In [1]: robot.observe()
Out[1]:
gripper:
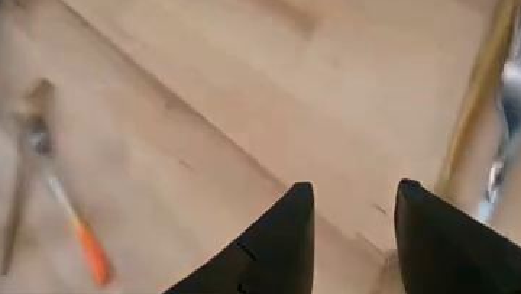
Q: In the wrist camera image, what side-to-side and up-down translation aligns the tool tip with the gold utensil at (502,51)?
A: 2.3 inches to the right and 0.7 inches up to line up with the gold utensil at (502,51).
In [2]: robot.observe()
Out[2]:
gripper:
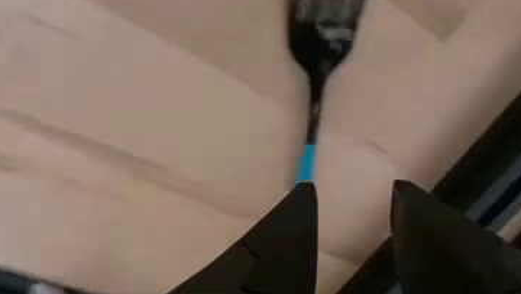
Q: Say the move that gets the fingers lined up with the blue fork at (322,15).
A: Move the gripper 0.3 inches to the left and 1.4 inches up.
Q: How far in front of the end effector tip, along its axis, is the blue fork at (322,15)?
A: Estimated 1.6 inches.
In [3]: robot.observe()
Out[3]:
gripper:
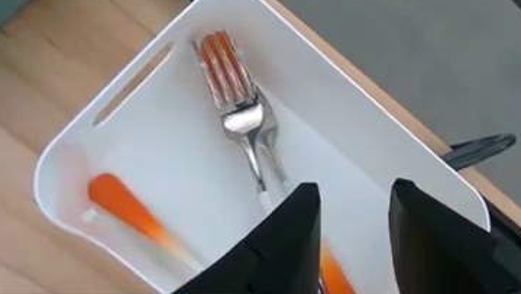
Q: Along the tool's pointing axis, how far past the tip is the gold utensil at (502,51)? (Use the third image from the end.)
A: Approx. 2.9 inches.
